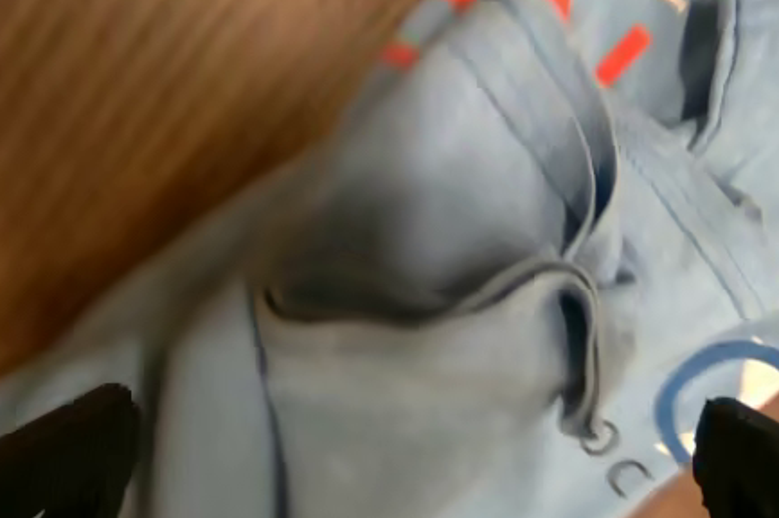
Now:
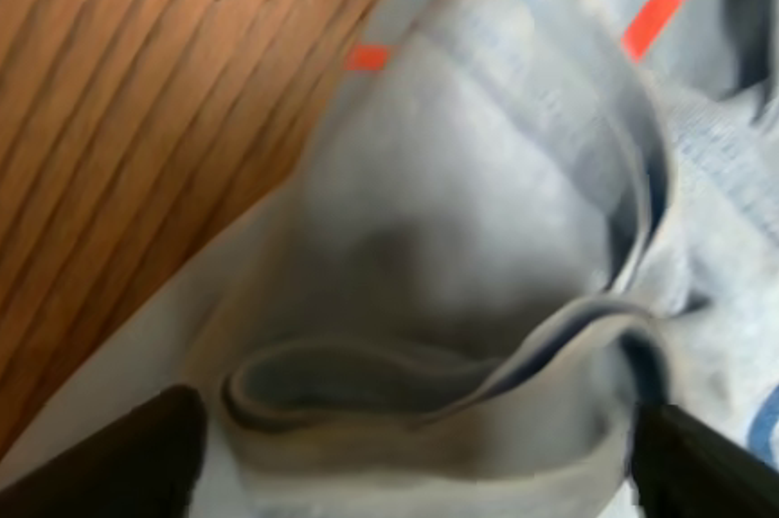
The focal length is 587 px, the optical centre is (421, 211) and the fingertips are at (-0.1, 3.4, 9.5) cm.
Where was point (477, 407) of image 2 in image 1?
[449, 322]
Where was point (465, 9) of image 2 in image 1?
[478, 31]
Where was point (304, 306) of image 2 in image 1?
[324, 243]
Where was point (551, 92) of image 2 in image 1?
[536, 104]
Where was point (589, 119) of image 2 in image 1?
[562, 128]
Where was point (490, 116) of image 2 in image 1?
[487, 116]
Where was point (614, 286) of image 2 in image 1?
[563, 258]
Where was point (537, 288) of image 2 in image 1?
[503, 251]
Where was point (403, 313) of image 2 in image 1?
[401, 256]
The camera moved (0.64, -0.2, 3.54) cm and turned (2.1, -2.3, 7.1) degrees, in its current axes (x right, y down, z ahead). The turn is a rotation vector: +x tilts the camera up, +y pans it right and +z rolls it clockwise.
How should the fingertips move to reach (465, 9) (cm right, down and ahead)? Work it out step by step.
Match in image 1: (478, 31)
Lens distortion: small
Corrected for the turn = (478, 31) rotated by (-2.1, 2.3, -7.1) degrees = (480, 47)
Disparity in y = 47 − 9 = 38 px
Pixels from centre = 47 − 211 = -164 px
Depth = (focal length × move down − pixels from centre × move ahead) / disparity = (587 × (-0.2) − (-164) × 3.54) / 38 = (-117.4 − (-580.56)) / 38 = 463.16 / 38 = 12.2 cm
Right of the camera = (x − centre x) × depth / focal length = (465 − 421) × 12.2 / 587 = 0.9 cm
Down from the camera = (y − centre y) × depth / focal length = (9 − 211) × 12.2 / 587 = -4.2 cm
From the fingertips = (right, down, depth) − fingertips = (0.9, -4.2, 12.2) − (-0.1, 3.4, 9.5) = (1.0, -7.6, 2.7) cm
Between the fingers? no
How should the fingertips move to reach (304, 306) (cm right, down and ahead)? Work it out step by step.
Match in image 1: (324, 243)
Lens distortion: small
Corrected for the turn = (324, 243) rotated by (-2.1, 2.3, -7.1) degrees = (354, 275)
Disparity in x = 354 − 304 = 50 px
Pixels from centre = 354 − 421 = -67 px
Depth = (focal length × move right − pixels from centre × move ahead) / disparity = (587 × 0.64 − (-67) × 3.54) / 50 = (375.68 − (-237.18)) / 50 = 612.86 / 50 = 12.3 cm
Right of the camera = (x − centre x) × depth / focal length = (304 − 421) × 12.3 / 587 = -2.5 cm
Down from the camera = (y − centre y) × depth / focal length = (306 − 211) × 12.3 / 587 = 2.0 cm
From the fingertips = (right, down, depth) − fingertips = (-2.5, 2.0, 12.3) − (-0.1, 3.4, 9.5) = (-2.4, -1.4, 2.8) cm
Between the fingers? no
